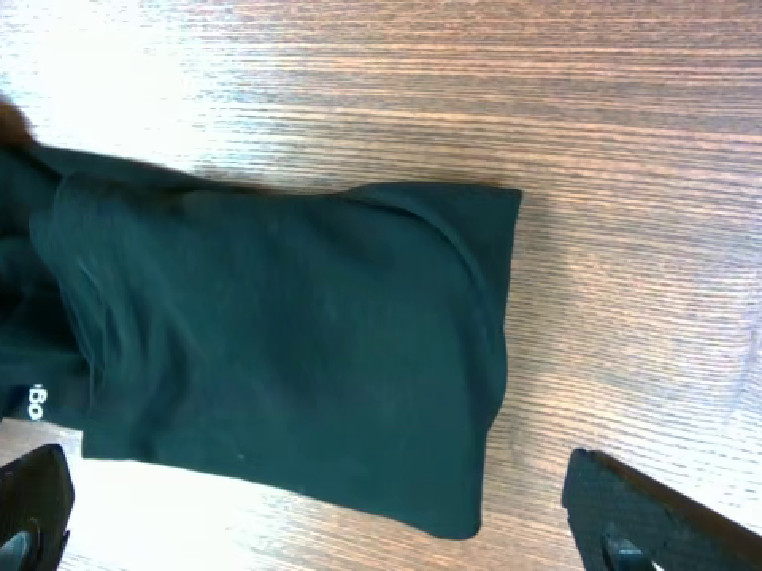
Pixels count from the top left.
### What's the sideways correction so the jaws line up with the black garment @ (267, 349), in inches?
left by 1.0in

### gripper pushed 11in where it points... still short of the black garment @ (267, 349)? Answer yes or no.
no

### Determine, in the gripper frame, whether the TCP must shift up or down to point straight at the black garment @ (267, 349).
down

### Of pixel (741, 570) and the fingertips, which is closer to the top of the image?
the fingertips

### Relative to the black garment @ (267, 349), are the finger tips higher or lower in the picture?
lower

